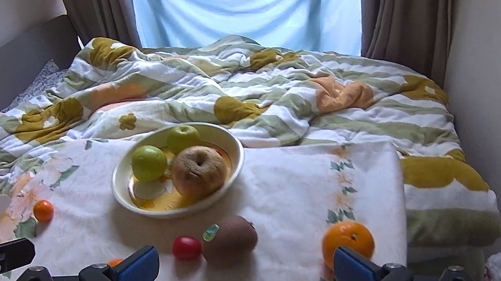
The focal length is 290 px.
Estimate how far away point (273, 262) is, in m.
0.310
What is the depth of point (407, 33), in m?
1.066
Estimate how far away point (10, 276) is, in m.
0.308
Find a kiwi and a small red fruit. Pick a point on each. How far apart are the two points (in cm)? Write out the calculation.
Kiwi: at (229, 239), depth ≈ 29.5 cm
Small red fruit: at (186, 247), depth ≈ 31.2 cm
Gap in the image plane ≈ 5.1 cm
Depth gap = 31.2 - 29.5 = 1.7 cm
Distance = √(gap in the image plane² + depth gap²) = √(5.1² + 1.7²) = 5.4 cm
